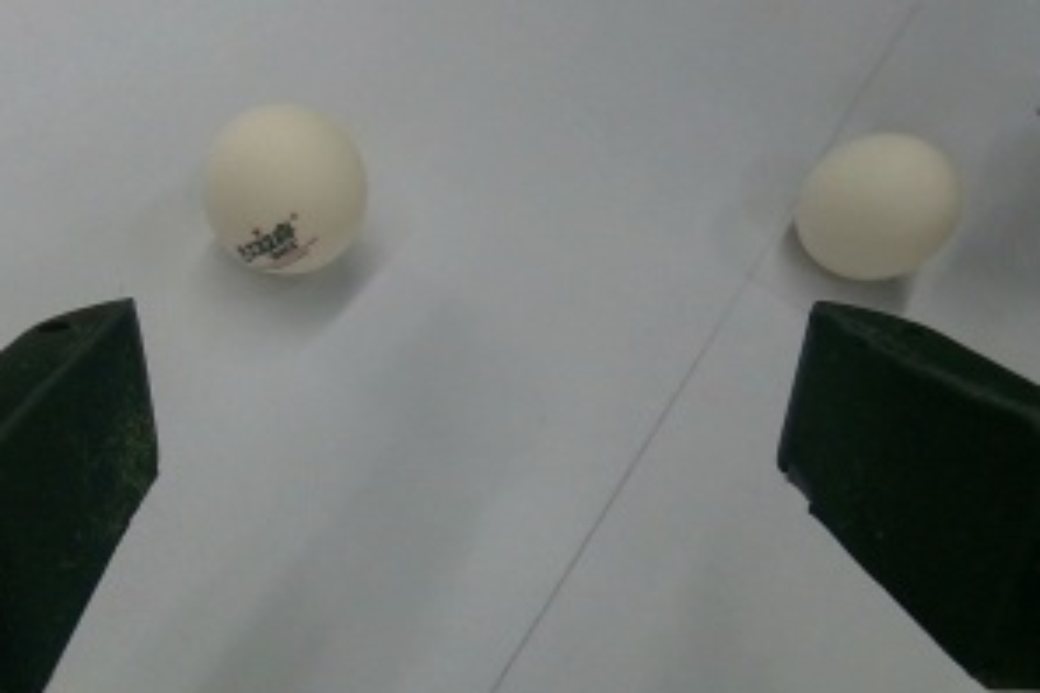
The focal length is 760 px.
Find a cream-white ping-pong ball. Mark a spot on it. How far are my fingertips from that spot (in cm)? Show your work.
Where the fingertips would meet: pixel (453, 373), depth ~ 10.8 cm
Cream-white ping-pong ball: pixel (880, 190), depth ~ 19.8 cm
Ahead = object depth - fingertip depth = 19.8 - 10.8 = 9.0 cm
Right of the fingertips ~ 11.6 cm
Down from the fingertips ~ -5.2 cm
Distance = sqrt(ahead**2 + right**2 + down**2) = sqrt(9.0**2 + 11.6**2 + (-5.2)**2) = 15.6 cm
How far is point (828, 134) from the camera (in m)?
0.26
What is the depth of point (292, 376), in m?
0.18
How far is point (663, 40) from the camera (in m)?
0.27
